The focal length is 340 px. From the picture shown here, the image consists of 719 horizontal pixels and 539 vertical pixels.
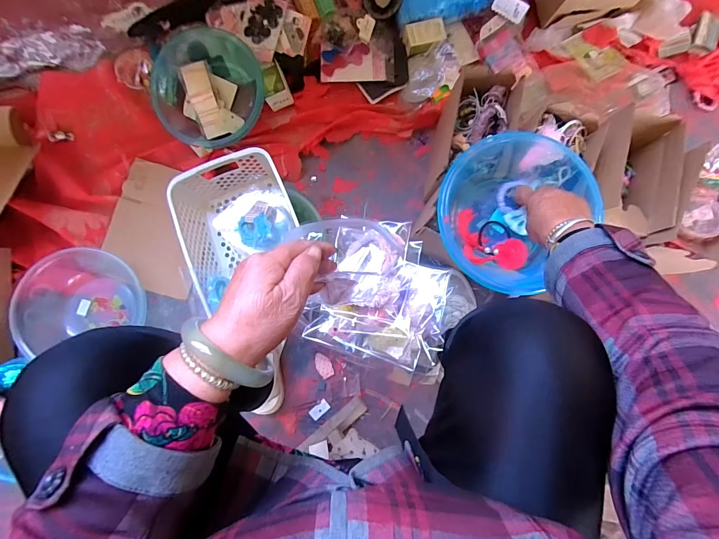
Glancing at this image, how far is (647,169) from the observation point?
64.5 centimetres

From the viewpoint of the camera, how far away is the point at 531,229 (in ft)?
1.531

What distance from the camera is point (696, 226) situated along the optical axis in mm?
603

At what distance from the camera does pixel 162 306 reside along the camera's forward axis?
724 millimetres

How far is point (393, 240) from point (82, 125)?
74.9cm

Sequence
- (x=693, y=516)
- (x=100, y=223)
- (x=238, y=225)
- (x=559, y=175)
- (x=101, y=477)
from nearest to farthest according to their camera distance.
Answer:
(x=693, y=516), (x=101, y=477), (x=559, y=175), (x=238, y=225), (x=100, y=223)

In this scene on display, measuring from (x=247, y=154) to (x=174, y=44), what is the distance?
36.2 cm

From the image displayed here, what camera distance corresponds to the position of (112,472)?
0.211 m

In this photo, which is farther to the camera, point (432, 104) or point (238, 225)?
point (432, 104)

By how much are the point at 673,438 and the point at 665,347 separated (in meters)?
0.081

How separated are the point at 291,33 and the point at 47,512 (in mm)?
825

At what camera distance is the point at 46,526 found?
0.206m

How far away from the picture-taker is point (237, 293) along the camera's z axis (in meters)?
0.240

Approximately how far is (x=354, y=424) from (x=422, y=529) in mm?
525

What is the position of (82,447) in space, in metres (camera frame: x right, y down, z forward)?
(-0.172, 0.111, 0.210)

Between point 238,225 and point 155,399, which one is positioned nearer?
point 155,399

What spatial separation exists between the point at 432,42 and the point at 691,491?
818 millimetres

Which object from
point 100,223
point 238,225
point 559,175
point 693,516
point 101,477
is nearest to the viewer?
point 693,516

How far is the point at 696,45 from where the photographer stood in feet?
2.570

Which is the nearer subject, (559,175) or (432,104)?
(559,175)

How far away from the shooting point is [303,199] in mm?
671

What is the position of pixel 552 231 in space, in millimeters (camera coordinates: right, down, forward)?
(245, -48, 428)

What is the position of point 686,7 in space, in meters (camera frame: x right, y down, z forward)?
(0.771, -0.618, 0.794)
